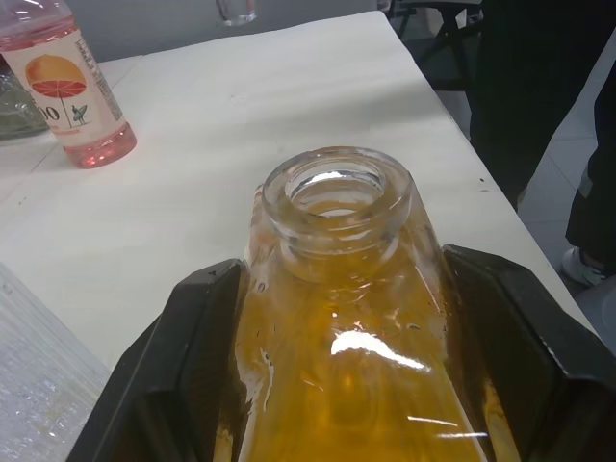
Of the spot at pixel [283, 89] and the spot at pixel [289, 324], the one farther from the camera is the spot at pixel [283, 89].
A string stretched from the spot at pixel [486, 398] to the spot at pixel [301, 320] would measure 4 cm.
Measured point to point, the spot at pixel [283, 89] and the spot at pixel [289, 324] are 38 cm apart.
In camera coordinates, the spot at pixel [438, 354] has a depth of 7 cm.
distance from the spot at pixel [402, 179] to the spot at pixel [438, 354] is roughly 4 cm
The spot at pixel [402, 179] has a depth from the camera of 10 cm.
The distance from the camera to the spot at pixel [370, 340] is 7 cm.
